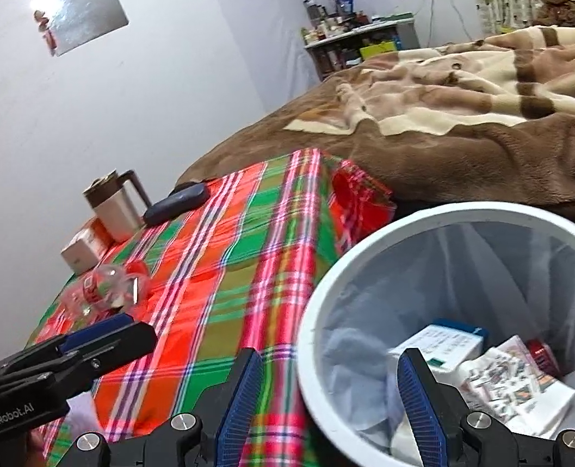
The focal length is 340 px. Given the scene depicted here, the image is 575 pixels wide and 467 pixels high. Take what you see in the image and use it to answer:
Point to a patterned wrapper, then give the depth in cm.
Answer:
(507, 376), 19.2 cm

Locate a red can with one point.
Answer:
(543, 357)

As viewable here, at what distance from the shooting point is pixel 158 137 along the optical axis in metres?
1.392

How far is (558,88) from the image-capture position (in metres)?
0.521

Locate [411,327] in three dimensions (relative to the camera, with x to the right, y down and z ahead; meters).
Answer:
(0.117, 0.088, 0.294)

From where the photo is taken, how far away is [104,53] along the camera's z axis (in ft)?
3.744

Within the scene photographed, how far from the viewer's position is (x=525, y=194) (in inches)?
15.03

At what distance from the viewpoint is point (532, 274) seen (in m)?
0.242

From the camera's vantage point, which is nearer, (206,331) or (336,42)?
(206,331)

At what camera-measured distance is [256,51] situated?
1.852 m

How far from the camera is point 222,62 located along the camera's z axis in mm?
1660

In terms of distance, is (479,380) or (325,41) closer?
(479,380)

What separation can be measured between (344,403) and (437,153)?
412 millimetres

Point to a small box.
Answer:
(83, 248)

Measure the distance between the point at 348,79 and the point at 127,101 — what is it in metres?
0.916

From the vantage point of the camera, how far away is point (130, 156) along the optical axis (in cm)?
129.5

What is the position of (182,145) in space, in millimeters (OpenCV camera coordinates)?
(-499, -420, 1500)

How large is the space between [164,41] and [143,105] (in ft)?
1.232

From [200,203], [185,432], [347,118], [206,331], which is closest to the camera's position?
[185,432]

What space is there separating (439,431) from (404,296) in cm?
23.8
